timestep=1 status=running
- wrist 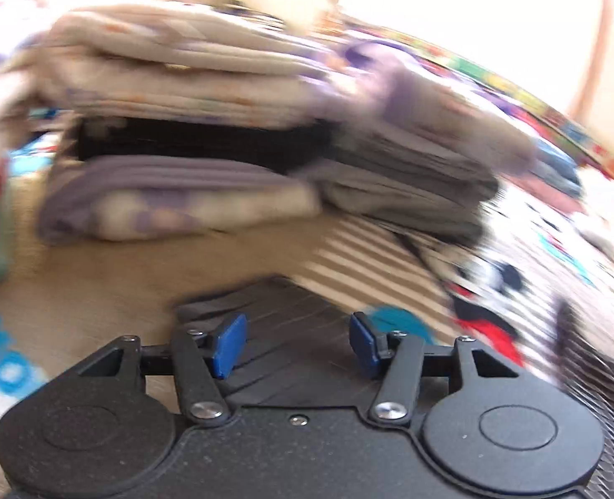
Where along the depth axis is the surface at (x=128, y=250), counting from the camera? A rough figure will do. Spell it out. twenty-one centimetres
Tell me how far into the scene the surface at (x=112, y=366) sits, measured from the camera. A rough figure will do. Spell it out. eight centimetres
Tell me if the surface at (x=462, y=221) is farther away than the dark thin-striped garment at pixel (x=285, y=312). yes
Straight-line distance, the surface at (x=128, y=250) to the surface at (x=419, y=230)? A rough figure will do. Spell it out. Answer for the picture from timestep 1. thirty-two centimetres
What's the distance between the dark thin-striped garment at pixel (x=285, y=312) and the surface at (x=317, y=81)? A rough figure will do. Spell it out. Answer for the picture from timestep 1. eighteen centimetres
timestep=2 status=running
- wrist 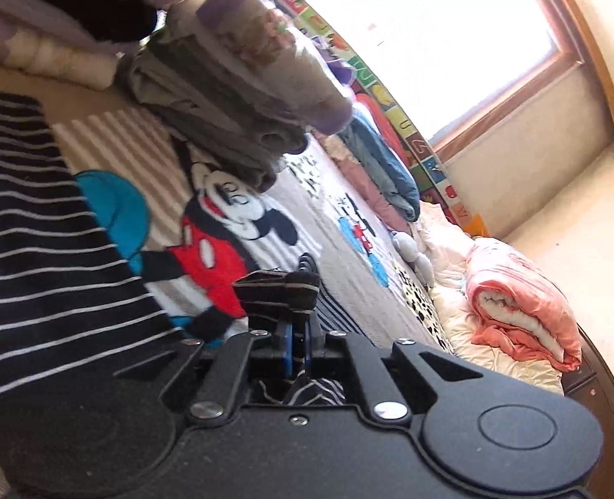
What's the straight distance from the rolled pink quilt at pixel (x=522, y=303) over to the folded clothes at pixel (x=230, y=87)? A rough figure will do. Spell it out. one hundred four centimetres
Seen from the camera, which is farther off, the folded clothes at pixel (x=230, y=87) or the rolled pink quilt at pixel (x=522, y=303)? the rolled pink quilt
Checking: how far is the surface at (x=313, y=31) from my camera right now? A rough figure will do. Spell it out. one hundred twenty-eight centimetres
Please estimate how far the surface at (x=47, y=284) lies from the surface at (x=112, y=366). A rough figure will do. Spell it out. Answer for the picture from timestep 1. fourteen centimetres
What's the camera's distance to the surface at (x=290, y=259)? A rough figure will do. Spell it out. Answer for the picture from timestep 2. thirty-six centimetres
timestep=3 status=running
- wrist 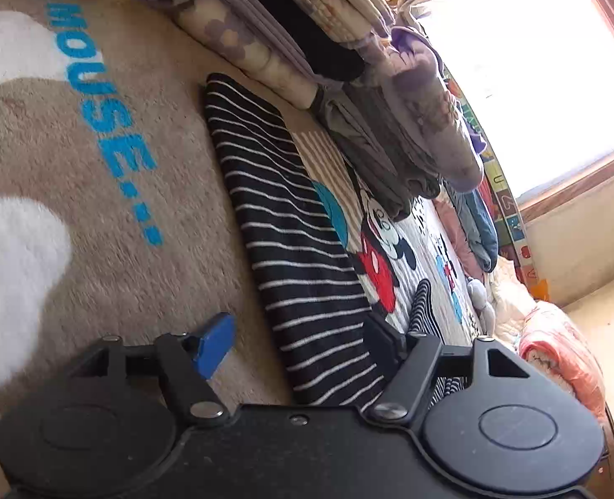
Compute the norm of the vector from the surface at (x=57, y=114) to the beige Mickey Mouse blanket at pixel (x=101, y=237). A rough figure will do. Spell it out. seven centimetres
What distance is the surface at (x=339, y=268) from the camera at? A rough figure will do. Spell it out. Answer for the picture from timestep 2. forty-seven centimetres
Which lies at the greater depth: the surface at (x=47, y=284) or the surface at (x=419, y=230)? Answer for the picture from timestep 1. the surface at (x=419, y=230)
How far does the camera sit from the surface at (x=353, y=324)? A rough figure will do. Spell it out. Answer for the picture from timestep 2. thirty-eight centimetres
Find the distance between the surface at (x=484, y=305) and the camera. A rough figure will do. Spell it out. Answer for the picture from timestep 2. ninety-one centimetres
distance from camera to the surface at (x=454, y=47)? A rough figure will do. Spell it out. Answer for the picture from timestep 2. one hundred thirty-six centimetres
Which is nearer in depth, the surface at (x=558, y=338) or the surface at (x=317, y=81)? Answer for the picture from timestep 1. the surface at (x=317, y=81)
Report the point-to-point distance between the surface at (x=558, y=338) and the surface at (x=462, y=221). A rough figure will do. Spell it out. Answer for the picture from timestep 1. nineteen centimetres
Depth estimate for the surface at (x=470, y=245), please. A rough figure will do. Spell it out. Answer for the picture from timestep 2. one hundred thirty-three centimetres
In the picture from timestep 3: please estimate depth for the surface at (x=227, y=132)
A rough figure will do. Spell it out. twenty centimetres
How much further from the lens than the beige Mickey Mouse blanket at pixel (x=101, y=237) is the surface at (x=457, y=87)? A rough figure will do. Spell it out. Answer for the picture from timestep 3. one hundred twenty-four centimetres
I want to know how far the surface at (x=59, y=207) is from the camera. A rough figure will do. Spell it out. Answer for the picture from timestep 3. nine centimetres
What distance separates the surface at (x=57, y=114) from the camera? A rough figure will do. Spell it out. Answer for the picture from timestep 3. ten centimetres
